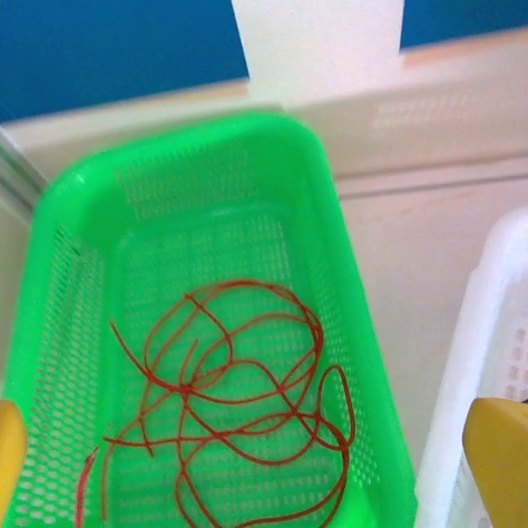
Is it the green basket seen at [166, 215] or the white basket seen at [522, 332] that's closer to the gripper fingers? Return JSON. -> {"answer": "white basket"}
